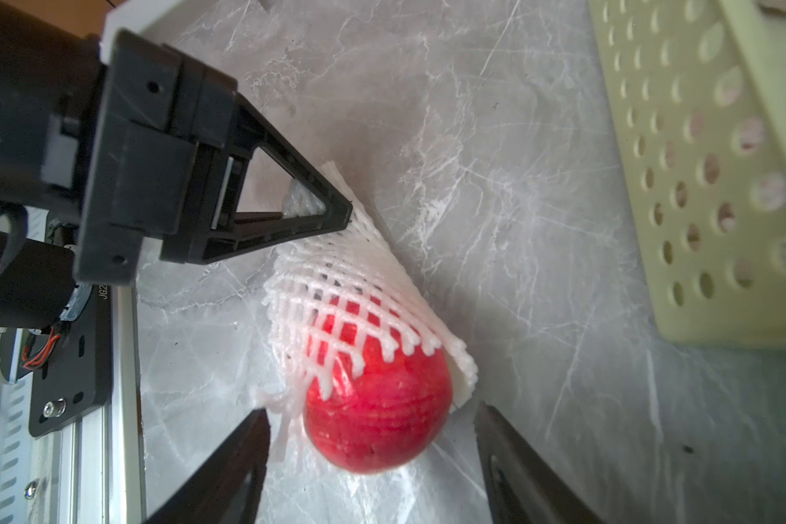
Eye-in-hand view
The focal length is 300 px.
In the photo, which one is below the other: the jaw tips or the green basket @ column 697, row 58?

The jaw tips

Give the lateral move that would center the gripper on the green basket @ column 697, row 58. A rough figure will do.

Right 4 inches

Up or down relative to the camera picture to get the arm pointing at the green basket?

Up

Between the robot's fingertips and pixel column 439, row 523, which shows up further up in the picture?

The robot's fingertips

